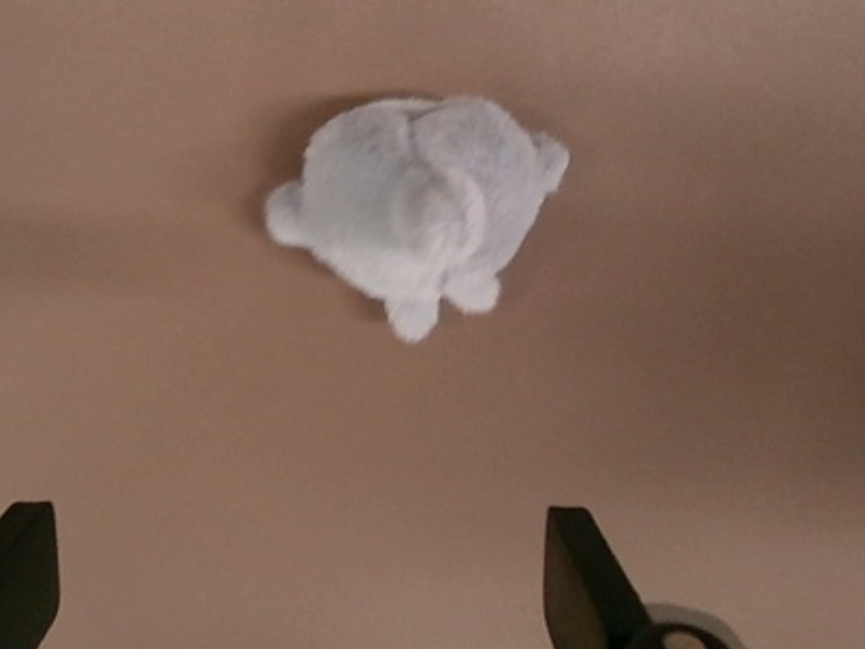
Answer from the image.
what move, relative to the hand itself, reaches the toy at column 419, row 197
Give it in m. Right by 0.034 m, up by 0.066 m, forward by 0.137 m.
